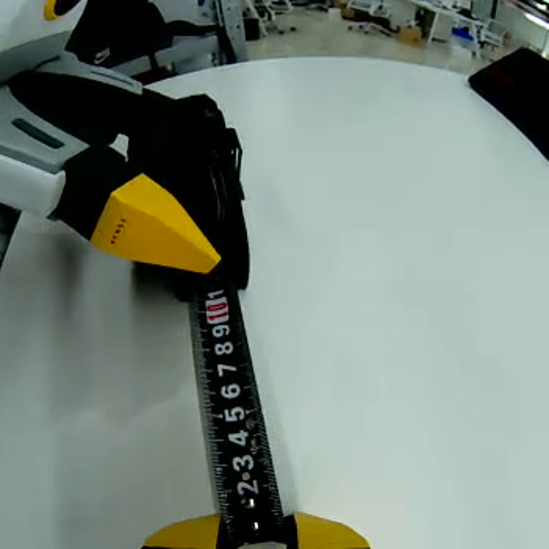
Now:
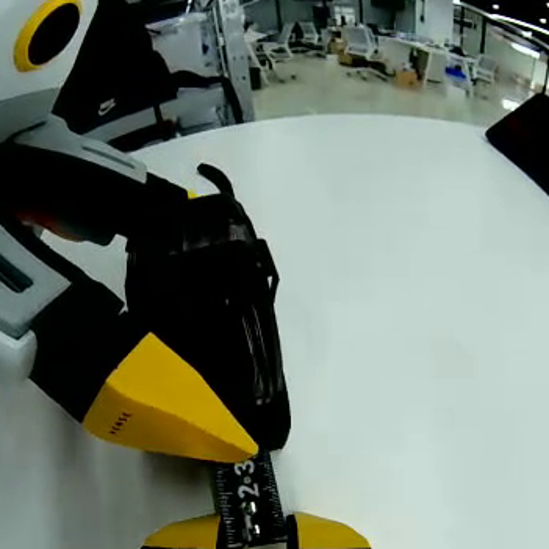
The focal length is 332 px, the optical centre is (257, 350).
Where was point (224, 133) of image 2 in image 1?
[216, 72]
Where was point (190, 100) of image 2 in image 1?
[184, 48]
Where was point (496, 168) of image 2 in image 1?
[478, 111]
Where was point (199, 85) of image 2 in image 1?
[194, 33]
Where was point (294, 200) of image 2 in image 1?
[277, 123]
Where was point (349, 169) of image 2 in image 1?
[329, 101]
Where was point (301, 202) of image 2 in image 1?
[282, 124]
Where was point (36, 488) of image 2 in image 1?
[37, 362]
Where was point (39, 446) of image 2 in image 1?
[42, 326]
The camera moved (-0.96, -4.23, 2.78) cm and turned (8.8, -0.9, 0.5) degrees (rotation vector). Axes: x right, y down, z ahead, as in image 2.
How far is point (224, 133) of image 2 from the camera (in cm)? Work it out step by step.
Same point in image 1: (216, 72)
Lens distortion: too large to triangulate
Depth by eye ≈ 34.8 cm
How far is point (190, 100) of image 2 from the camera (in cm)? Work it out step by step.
Same point in image 1: (184, 48)
Lens distortion: too large to triangulate
Depth by eye ≈ 70.3 cm
